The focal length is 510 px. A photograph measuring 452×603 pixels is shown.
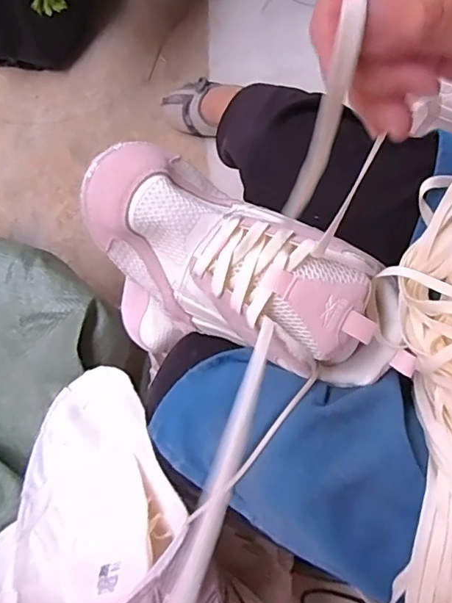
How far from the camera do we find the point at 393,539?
335 millimetres

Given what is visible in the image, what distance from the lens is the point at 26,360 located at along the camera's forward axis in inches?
24.69

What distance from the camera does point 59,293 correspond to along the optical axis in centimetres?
61.9

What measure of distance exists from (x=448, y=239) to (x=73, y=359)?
42.9cm

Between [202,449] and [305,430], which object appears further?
[202,449]

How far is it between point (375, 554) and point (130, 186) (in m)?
0.282

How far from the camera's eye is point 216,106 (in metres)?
0.740

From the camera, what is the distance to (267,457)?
0.351 meters

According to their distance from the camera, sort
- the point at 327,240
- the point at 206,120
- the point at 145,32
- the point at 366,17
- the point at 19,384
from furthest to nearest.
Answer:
1. the point at 145,32
2. the point at 206,120
3. the point at 19,384
4. the point at 327,240
5. the point at 366,17

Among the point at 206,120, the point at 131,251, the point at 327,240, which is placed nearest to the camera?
the point at 327,240

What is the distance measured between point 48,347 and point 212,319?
312 mm

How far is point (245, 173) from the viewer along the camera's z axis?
41.2cm

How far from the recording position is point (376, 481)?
336 mm

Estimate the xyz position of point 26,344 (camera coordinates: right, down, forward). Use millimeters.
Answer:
(-221, 42, 628)

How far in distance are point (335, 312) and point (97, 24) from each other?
2.646 ft

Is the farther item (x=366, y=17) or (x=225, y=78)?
(x=225, y=78)

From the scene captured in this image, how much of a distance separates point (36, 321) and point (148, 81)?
46.7cm

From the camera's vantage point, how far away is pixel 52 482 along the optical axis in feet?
1.752

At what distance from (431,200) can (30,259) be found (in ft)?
1.578

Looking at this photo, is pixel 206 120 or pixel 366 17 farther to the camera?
pixel 206 120

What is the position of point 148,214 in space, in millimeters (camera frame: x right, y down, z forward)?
(-48, -58, 330)

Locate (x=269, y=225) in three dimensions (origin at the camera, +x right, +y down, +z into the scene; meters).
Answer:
(0.030, -0.052, 0.336)

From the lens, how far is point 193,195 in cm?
35.1
